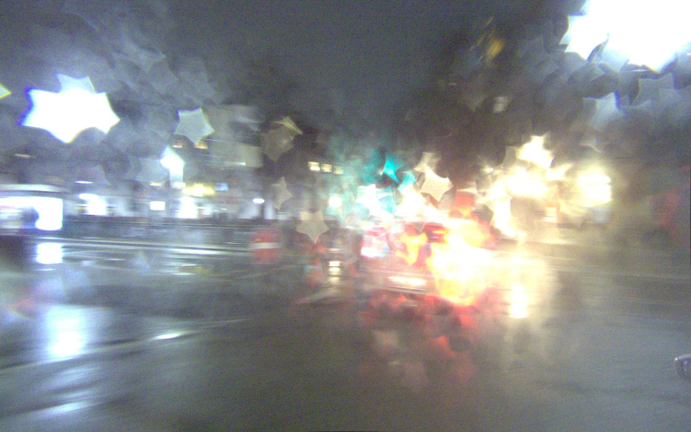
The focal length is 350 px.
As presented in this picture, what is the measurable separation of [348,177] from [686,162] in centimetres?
2129

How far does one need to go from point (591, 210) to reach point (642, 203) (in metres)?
3.89

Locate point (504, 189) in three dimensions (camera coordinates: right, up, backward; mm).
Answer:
(12488, 2273, -28316)

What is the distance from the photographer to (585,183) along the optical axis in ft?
74.9

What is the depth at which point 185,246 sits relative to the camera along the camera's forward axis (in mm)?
15204

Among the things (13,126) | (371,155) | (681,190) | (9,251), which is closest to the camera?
(9,251)

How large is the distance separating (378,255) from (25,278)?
7.13m

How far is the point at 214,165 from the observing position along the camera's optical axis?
631 cm

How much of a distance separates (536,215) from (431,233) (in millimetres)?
23113

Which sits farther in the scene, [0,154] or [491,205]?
[0,154]

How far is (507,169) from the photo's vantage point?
2795cm

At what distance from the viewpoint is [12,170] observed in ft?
149

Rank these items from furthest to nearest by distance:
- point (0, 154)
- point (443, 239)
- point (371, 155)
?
point (0, 154) → point (371, 155) → point (443, 239)

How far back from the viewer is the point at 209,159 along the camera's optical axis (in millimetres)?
6523

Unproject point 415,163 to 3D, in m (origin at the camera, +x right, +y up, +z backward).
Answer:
(6.49, 5.08, -34.03)

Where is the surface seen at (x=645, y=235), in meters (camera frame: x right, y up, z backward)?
(16.06, -0.89, -19.16)

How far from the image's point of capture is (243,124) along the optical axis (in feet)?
21.5

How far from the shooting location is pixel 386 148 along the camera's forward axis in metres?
32.3

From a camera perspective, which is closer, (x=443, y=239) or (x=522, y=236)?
(x=443, y=239)

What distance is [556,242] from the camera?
22.6 meters

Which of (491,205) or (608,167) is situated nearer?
(608,167)

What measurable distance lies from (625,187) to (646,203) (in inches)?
60.7

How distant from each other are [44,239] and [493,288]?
21429 mm
